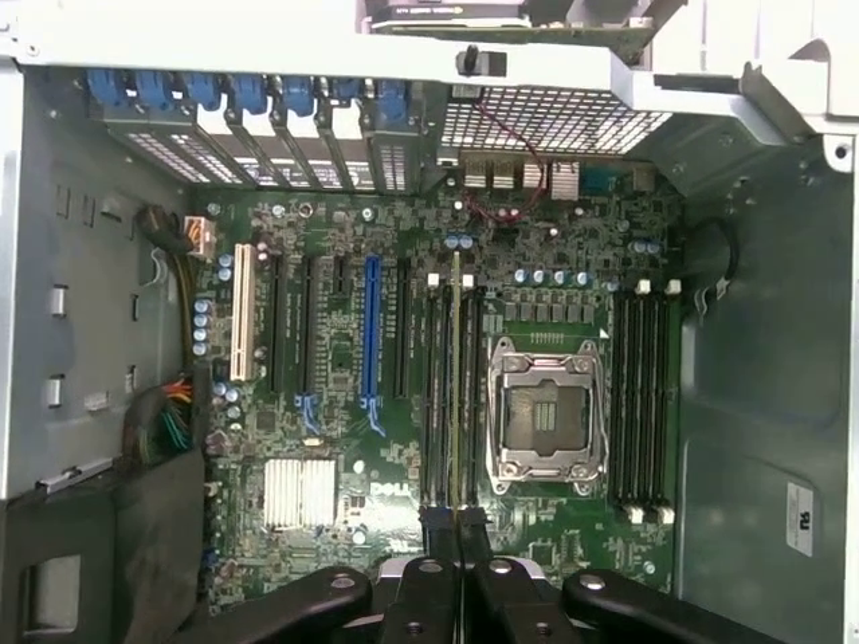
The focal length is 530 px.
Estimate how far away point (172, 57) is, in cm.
19.4
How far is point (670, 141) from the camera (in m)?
0.28
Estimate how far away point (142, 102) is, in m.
0.23
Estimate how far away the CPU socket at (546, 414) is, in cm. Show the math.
True size ≈ 8.2 cm
Edges: (546, 354), (546, 480)
Size in pixels = 480 - 354 = 126 px
Distance = focal length * true size / size in pixels = 530 * 8.2 / 126 = 34.5 cm
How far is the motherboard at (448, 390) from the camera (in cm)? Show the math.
True size ≈ 30.3 cm
Edges: (212, 401), (677, 381)
Size in pixels = sqrt((677 - 212)^2 + (401 - 381)^2) = 465 px
Distance = focal length * true size / size in pixels = 530 * 30.3 / 465 = 34.5 cm
